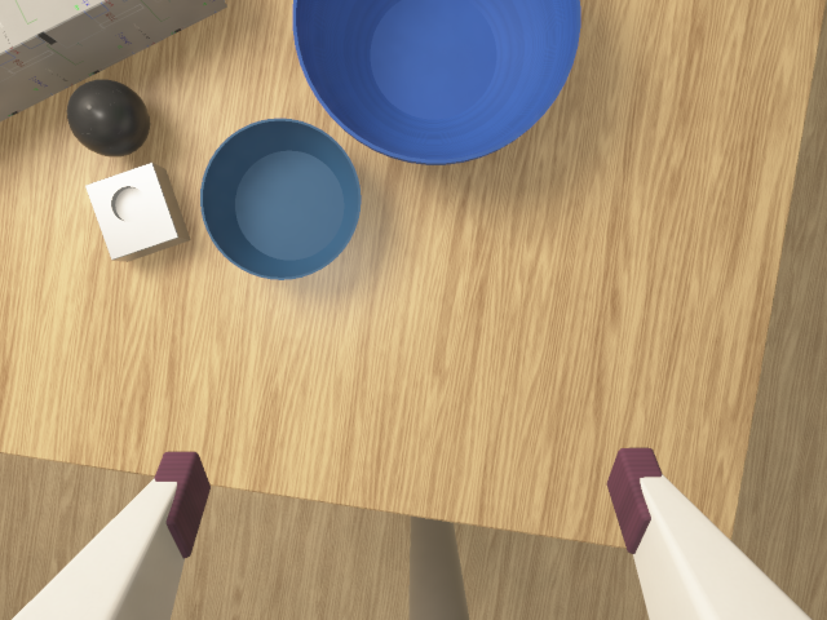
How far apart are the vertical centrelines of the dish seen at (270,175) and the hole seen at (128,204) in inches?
4.7
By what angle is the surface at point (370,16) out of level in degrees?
35
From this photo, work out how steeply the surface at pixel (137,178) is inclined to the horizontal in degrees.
1
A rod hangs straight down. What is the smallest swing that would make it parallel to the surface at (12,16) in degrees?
90
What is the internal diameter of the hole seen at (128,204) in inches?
1.1
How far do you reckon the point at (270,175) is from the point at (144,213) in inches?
4.0
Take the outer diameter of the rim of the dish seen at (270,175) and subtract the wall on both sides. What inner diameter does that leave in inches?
4.6
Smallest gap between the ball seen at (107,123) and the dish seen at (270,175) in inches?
2.3
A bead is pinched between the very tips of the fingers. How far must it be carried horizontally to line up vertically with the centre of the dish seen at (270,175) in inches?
5.8
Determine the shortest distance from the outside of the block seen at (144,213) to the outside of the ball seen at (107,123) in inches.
0.5
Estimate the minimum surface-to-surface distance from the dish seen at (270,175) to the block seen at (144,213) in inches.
1.1
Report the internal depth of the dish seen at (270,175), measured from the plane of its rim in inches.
1.3
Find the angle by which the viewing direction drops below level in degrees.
88
